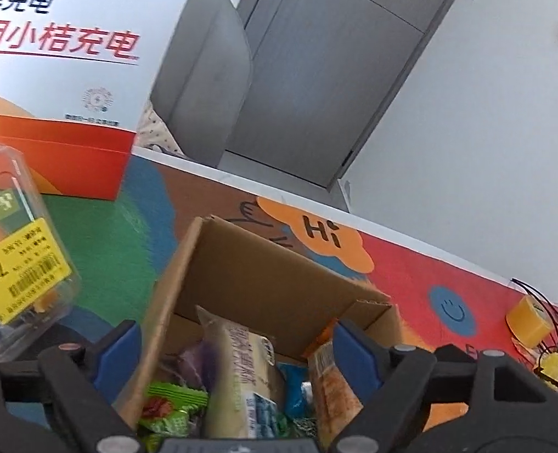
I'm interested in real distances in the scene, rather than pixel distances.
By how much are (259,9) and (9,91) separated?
1.620 meters

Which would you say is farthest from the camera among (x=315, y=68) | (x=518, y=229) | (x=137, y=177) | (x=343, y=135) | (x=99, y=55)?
(x=343, y=135)

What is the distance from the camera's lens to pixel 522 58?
118.2 centimetres

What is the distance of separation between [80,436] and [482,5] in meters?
1.930

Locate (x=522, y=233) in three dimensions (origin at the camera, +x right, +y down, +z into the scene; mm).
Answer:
(726, 18, 1061)

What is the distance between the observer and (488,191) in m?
1.240

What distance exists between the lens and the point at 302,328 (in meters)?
0.297

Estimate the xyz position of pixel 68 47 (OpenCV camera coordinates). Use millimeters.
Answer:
(-153, -135, 254)

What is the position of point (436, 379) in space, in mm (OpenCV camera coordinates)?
(41, 38, 93)

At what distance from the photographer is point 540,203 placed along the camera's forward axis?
102.0cm

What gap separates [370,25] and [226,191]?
160.7 centimetres

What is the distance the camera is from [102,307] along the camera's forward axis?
0.286 m

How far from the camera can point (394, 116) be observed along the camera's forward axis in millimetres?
1916

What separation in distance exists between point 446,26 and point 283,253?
1.871 meters

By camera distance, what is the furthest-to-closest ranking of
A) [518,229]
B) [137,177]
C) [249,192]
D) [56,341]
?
[518,229] > [249,192] > [137,177] > [56,341]

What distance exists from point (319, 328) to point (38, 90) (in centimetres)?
28.4

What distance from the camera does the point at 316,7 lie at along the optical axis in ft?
5.399

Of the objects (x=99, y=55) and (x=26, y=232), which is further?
(x=99, y=55)

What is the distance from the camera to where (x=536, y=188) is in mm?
1047

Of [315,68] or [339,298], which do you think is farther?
[315,68]

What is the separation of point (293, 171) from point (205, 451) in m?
2.178

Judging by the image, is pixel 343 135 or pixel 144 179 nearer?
pixel 144 179

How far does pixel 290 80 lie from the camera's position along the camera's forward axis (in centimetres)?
186.6
